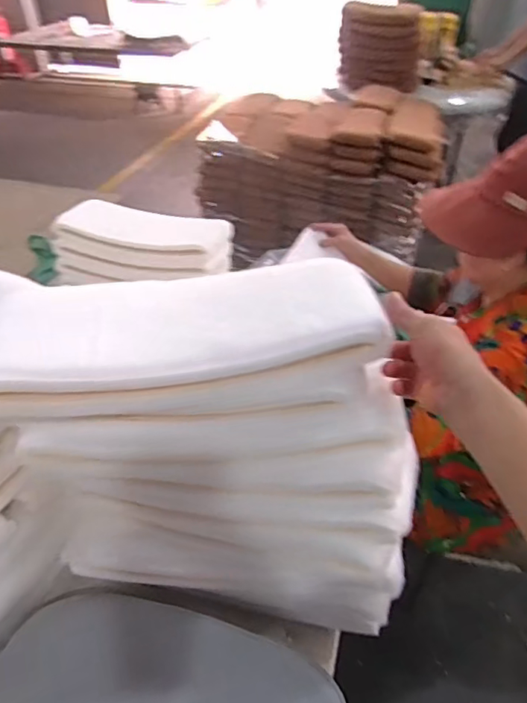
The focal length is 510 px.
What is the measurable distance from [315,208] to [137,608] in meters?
2.182

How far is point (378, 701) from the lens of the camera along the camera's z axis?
47.71 inches

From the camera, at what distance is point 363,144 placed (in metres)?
2.283

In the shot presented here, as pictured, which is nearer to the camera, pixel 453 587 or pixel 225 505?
pixel 225 505

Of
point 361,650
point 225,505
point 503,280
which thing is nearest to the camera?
point 225,505

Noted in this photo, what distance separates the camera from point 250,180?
8.401 ft

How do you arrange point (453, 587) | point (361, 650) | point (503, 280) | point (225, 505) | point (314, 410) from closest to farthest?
1. point (314, 410)
2. point (225, 505)
3. point (503, 280)
4. point (361, 650)
5. point (453, 587)

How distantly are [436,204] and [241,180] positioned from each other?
165.9 centimetres

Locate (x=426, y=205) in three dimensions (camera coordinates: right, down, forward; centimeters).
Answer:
(32.7, -28.3, 106.1)

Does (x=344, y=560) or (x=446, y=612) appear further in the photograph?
(x=446, y=612)

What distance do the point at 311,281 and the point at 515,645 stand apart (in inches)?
52.38

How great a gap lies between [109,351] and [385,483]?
0.338 metres

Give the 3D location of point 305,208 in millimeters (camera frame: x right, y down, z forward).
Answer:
(207, -667, 2585)

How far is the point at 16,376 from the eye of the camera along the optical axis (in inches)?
20.53

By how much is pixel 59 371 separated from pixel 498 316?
81.8 centimetres

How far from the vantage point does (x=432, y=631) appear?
1.341 metres

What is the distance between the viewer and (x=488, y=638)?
4.376 ft

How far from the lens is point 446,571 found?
1.456 metres

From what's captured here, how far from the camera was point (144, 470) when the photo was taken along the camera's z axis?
24.31 inches

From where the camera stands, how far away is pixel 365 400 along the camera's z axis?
1.876 ft

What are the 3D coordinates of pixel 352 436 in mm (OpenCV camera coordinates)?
(102, 97, 563)

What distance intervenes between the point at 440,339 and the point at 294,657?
460mm

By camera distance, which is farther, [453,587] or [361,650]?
[453,587]
